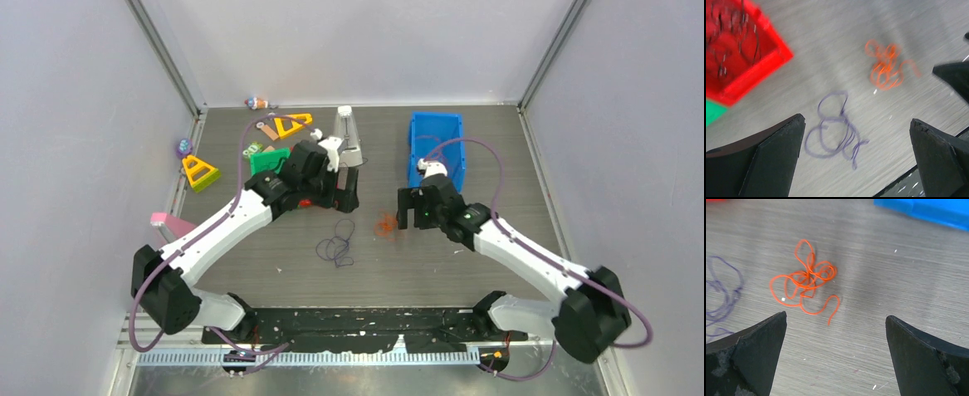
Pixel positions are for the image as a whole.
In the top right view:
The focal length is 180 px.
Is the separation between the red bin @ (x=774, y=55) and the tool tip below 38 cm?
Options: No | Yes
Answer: Yes
